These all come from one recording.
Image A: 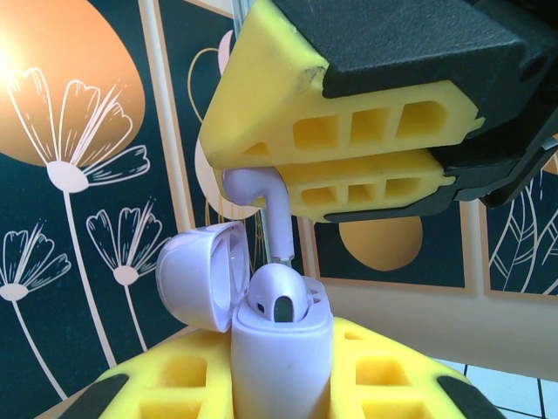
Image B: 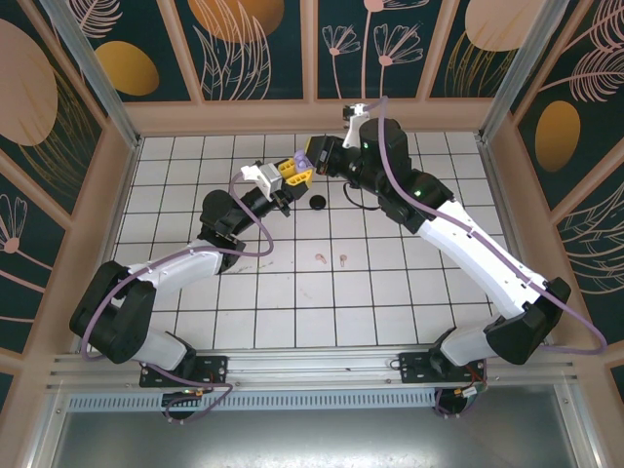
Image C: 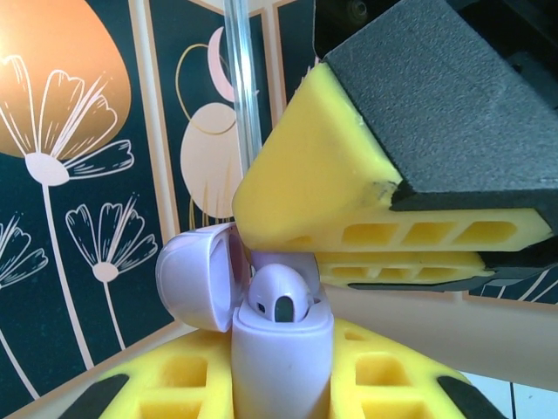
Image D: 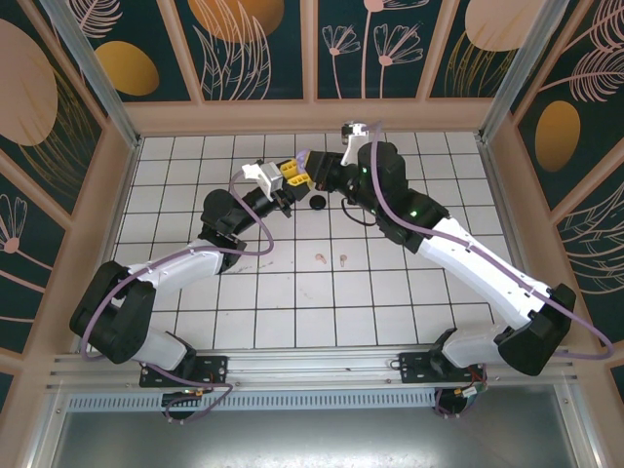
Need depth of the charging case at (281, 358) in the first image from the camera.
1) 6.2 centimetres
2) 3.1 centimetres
1

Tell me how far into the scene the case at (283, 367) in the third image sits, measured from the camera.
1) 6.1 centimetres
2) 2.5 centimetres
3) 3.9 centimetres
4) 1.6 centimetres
1

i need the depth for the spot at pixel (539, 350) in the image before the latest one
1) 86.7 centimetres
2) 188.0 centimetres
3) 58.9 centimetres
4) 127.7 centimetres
3

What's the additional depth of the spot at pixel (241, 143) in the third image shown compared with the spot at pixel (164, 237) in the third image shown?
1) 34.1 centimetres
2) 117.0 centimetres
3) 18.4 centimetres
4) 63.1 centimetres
3

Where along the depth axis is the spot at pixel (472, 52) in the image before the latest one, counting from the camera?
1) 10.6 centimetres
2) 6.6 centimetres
2

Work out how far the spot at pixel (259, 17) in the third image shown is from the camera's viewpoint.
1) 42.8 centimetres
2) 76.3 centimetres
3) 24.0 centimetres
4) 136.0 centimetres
2

